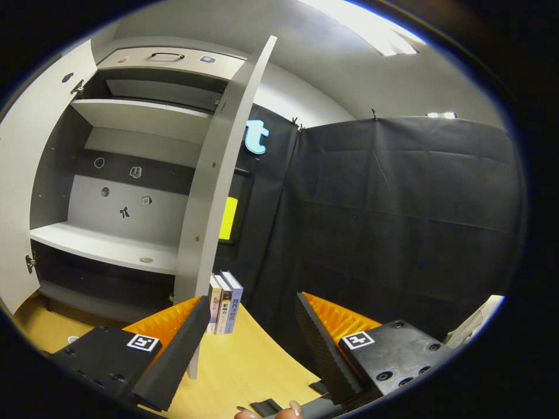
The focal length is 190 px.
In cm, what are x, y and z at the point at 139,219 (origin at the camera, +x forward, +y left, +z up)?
(51.1, 47.7, -3.5)

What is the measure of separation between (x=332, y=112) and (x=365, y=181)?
6.516ft

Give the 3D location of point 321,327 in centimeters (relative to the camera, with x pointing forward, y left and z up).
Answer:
(8.9, -2.8, -7.8)

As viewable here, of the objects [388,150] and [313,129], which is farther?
[313,129]

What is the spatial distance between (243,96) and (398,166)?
932mm

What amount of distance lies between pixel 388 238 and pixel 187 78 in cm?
109.3

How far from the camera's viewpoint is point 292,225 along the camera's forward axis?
125.2 cm

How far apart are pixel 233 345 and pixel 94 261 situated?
67.9cm

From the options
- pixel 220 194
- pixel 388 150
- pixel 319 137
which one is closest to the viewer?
pixel 220 194

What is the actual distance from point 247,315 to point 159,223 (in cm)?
65.6

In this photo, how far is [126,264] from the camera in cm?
32.0

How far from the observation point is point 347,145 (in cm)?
108.0

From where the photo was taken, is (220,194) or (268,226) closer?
(220,194)

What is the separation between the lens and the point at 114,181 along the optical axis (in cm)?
44.6

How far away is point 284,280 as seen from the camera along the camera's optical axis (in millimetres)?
1182

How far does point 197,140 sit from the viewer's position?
56.5cm

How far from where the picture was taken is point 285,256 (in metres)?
1.228

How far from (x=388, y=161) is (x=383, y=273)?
647 millimetres

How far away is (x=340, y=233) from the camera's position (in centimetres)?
99.5

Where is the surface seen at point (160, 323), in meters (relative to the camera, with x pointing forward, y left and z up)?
(0.077, 0.070, -0.081)

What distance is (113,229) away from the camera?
0.455 m

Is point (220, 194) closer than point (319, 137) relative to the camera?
Yes

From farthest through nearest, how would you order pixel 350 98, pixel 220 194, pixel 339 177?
1. pixel 350 98
2. pixel 339 177
3. pixel 220 194
